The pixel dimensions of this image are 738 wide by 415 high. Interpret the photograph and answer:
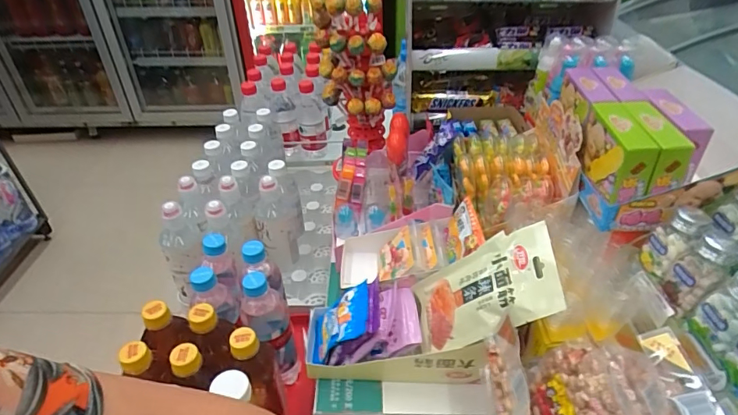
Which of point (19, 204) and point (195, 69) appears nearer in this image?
point (19, 204)

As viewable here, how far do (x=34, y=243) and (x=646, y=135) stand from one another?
88.20 inches

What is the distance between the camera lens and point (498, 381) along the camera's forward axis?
0.39 m

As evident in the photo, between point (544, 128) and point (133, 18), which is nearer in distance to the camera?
point (544, 128)

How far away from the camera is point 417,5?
742 mm

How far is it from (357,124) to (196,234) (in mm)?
323

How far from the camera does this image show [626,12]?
6.137 ft

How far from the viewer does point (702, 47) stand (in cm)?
181.7

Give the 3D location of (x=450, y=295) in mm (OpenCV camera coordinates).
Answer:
(91, 98, 525)

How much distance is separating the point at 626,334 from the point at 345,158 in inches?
17.41

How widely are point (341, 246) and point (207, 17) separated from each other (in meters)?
1.92

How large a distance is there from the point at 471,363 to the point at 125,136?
2.44 m

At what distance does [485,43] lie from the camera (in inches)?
29.65

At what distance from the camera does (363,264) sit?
667 mm

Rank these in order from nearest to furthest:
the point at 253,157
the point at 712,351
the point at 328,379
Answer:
the point at 712,351
the point at 328,379
the point at 253,157

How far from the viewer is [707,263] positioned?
0.43m

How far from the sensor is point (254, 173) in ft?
2.81

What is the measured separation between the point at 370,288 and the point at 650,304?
29.3 cm

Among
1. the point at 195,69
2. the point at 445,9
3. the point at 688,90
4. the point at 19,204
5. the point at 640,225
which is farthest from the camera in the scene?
the point at 195,69

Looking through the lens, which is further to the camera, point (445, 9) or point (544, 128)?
point (445, 9)

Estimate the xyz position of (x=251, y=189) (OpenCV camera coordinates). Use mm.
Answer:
(-213, -32, 851)

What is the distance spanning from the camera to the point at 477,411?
52.3cm

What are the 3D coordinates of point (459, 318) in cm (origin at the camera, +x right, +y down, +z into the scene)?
(9.6, 11.9, 50.2)
